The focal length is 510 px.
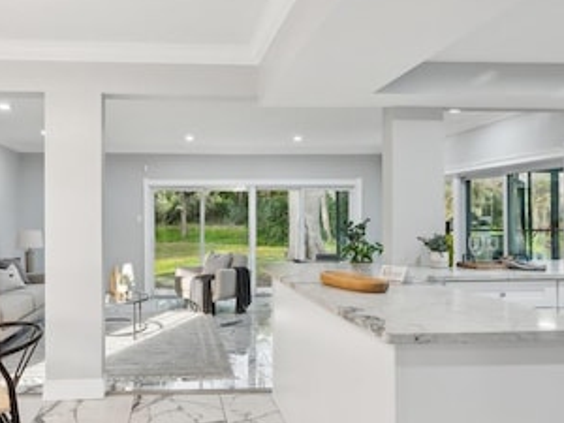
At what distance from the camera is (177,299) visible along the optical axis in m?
8.12

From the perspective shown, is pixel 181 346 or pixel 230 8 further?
pixel 181 346

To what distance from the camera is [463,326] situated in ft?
5.43

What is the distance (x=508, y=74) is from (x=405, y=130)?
0.77 meters

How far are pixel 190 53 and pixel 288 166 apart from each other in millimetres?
5260

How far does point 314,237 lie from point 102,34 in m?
6.11

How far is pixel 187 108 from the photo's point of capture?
213 inches

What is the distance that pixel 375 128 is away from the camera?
692 centimetres

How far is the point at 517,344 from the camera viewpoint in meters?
1.66

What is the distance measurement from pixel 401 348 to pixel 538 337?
0.40 m

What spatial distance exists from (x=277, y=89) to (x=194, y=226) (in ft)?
17.8

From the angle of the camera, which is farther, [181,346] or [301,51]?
[181,346]

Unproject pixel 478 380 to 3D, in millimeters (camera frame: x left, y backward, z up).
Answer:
(-586, -1644, -524)

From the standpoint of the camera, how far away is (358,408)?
1.87 m

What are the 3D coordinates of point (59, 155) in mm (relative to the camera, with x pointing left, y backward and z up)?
(1599, -3436, 403)

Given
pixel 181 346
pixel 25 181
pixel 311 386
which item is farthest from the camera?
pixel 25 181

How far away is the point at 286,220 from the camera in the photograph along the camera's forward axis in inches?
349

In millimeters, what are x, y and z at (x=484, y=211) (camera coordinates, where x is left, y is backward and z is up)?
(-2413, -6713, -20)

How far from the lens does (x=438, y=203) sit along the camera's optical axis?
4.32m

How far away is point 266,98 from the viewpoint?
372 centimetres

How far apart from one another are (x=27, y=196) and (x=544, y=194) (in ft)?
23.4

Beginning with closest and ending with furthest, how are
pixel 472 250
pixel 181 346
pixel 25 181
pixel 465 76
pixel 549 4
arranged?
1. pixel 549 4
2. pixel 465 76
3. pixel 181 346
4. pixel 472 250
5. pixel 25 181
